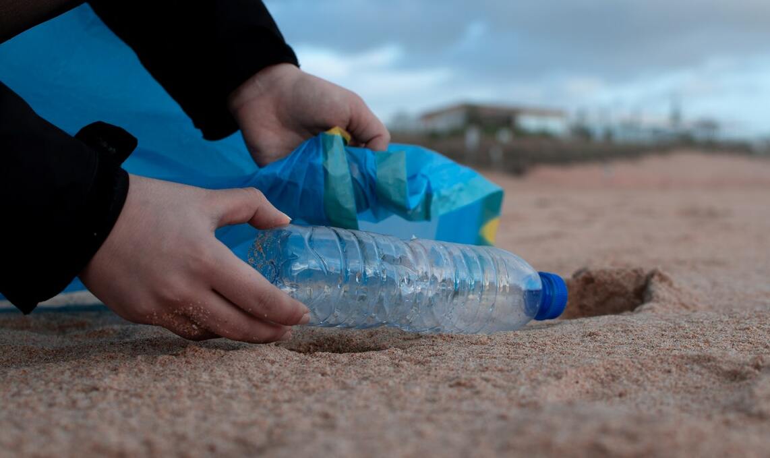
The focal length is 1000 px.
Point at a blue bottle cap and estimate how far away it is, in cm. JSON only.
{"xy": [551, 296], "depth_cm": 65.7}
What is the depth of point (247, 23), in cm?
68.1
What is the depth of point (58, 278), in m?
0.515
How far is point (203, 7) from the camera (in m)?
0.676
